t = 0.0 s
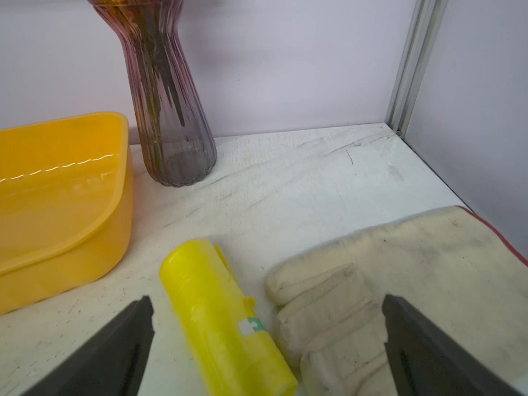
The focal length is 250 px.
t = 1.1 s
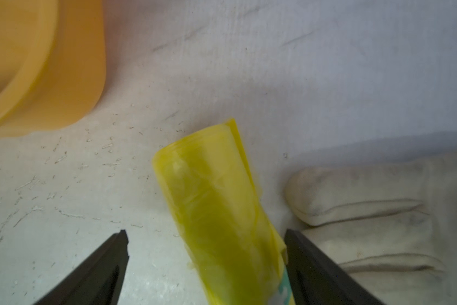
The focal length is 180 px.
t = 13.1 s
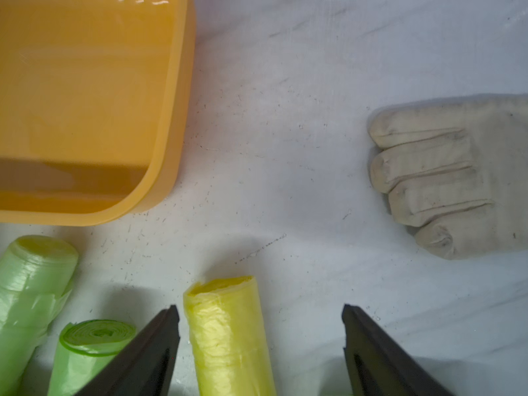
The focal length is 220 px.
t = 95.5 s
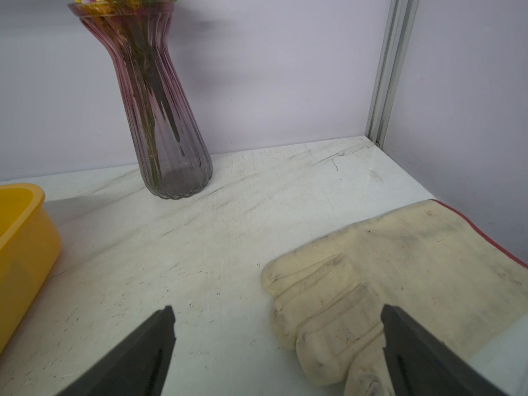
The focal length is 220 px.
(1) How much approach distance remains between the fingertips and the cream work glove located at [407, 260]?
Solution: 11.6 cm along the approach axis.
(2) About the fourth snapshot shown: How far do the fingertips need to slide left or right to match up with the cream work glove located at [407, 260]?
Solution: It comes to 13.6 cm to the right.
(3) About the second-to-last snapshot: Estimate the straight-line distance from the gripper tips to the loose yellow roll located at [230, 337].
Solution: It measures 7.6 cm.
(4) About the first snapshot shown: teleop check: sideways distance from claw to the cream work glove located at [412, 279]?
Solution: Just about 13.5 cm to the right.
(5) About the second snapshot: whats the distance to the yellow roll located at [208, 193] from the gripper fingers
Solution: Around 2.4 cm, I'd say.
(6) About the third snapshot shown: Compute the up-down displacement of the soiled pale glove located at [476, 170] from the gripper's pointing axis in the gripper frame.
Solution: Around 1.1 cm up, I think.
